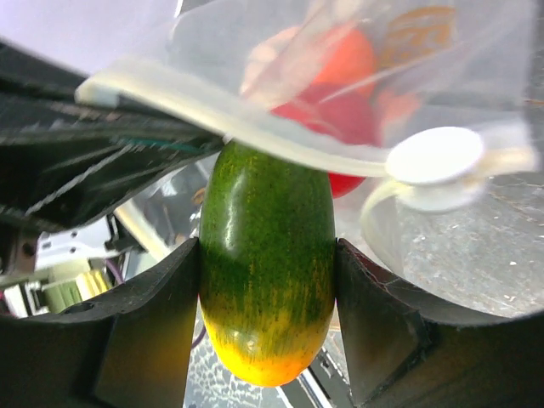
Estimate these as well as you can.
Input: Out of the point at <257, 359> and the point at <399, 288>, which one is the farther away?
Output: point at <257, 359>
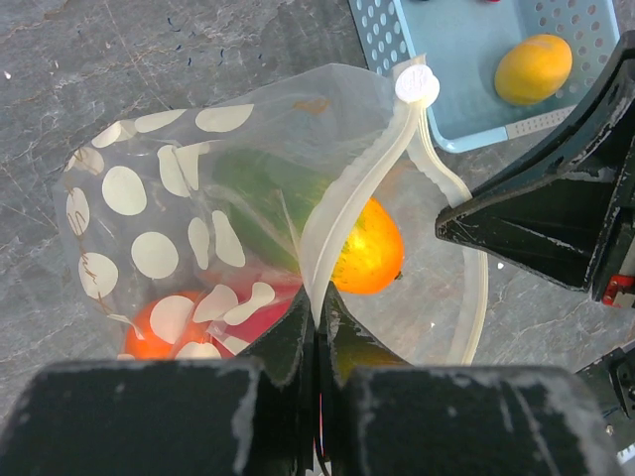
Input: Out of the point at <88, 302> and the point at <561, 277>, which one is the farther away?
Output: point at <88, 302>
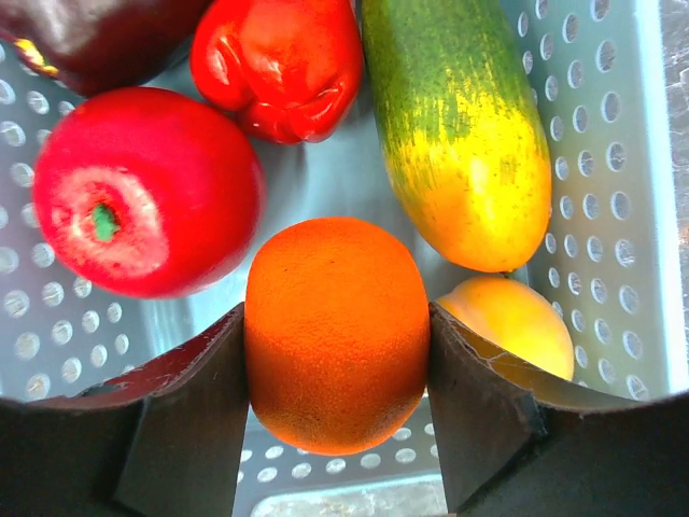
Input: Out of the point at <93, 294> and the point at <515, 129>, which one is the farther away?
Output: point at <93, 294>
